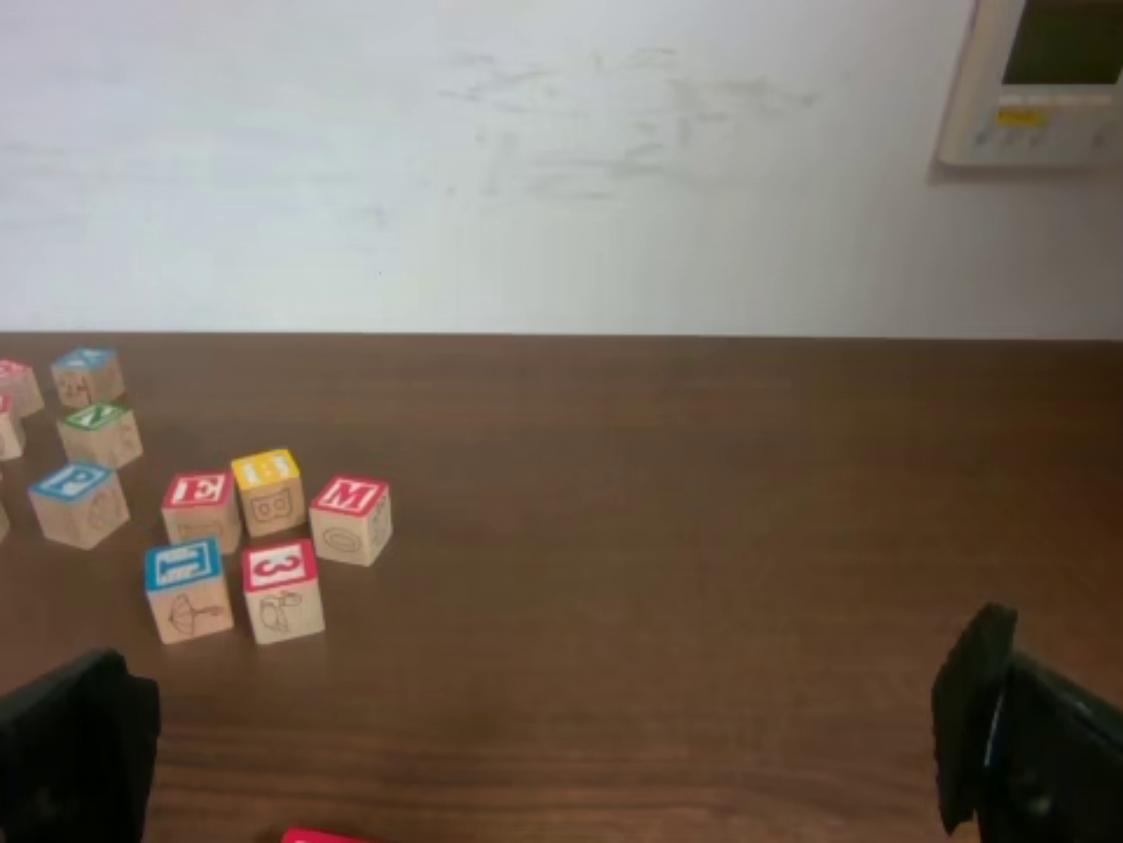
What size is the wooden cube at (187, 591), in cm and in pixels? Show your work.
Physical size ≈ 4.0 cm
Endpoints: (178, 546), (196, 636)
Size in pixels = sqrt((196 - 178)^2 + (636 - 546)^2) = 92 px
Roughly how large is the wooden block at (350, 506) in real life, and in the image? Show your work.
Physical size ≈ 4.2 cm
Endpoints: (350, 476), (350, 560)
Size in pixels = 560 - 476 = 84 px
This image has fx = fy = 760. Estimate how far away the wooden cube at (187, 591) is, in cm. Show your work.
Distance = focal length * physical size / size in pixels = 760 * 4.0 / 92 = 33.0 cm
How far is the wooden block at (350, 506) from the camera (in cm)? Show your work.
Distance = focal length * physical size / size in pixels = 760 * 4.2 / 84 = 38.0 cm
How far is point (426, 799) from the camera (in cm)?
26.7
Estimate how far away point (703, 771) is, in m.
0.277
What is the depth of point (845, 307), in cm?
61.9
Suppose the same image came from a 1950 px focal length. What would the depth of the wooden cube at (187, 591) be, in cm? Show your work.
Distance = focal length * physical size / size in pixels = 1950 * 4.0 / 92 = 84.8 cm
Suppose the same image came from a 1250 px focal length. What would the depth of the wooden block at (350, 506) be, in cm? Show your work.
Distance = focal length * physical size / size in pixels = 1250 * 4.2 / 84 = 62.5 cm
